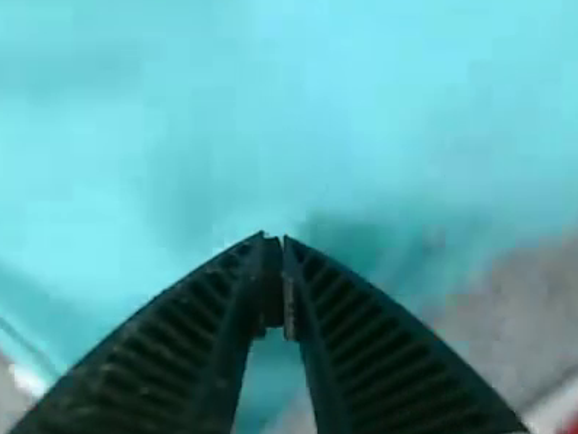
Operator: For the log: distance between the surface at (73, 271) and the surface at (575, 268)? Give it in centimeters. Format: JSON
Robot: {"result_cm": 12.8}
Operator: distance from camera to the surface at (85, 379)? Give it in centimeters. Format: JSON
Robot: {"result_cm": 9.7}
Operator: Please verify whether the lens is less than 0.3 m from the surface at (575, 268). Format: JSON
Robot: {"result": true}
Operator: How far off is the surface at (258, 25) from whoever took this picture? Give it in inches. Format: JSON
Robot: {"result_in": 5.5}
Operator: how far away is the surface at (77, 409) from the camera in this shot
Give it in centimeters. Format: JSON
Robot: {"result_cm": 9.1}
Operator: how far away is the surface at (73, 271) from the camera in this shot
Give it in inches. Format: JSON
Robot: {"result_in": 7.0}
